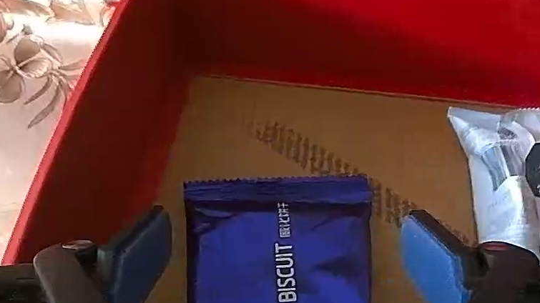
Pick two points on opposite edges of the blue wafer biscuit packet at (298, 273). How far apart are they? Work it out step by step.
Actual size ~ 6.9 cm
Edge pixels: (189, 277), (370, 271)
Size in pixels = sqrt((370 - 189)**2 + (277 - 271)**2) = 181 px
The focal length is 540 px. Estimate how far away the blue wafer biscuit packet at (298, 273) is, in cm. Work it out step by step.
Depth = focal length * actual size / size in pixels = 540 * 6.9 / 181 = 20.6 cm
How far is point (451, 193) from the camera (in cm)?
23.4
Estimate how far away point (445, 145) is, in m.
0.253
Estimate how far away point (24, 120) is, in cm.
24.8
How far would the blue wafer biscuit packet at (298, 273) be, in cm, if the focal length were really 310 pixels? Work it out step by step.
Depth = focal length * actual size / size in pixels = 310 * 6.9 / 181 = 11.8 cm
